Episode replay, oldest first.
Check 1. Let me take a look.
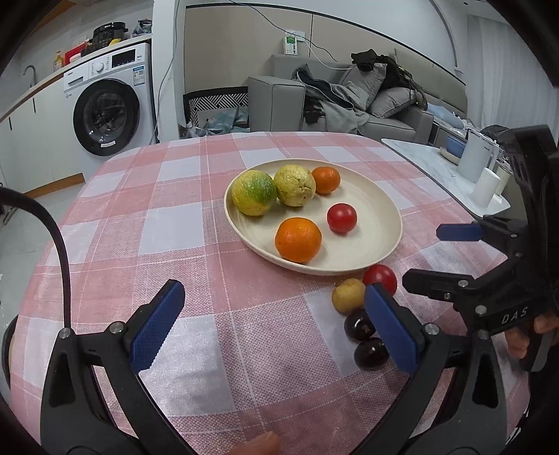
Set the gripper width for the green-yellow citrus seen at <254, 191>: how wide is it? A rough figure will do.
5 cm
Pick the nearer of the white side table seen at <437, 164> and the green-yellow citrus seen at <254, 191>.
The green-yellow citrus
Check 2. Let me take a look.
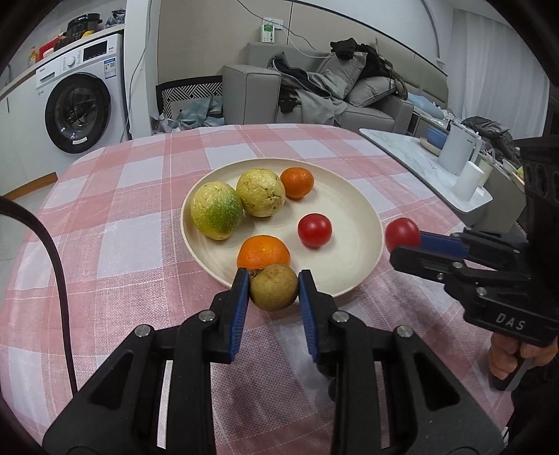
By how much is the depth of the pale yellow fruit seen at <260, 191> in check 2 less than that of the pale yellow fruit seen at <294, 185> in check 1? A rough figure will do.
3 cm
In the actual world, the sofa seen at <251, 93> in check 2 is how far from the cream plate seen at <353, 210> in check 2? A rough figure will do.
93 cm
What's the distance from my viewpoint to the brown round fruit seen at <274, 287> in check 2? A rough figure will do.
11 cm
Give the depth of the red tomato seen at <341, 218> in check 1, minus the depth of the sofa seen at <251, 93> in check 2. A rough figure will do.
-72 cm
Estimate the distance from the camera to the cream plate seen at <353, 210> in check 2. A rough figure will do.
24 cm
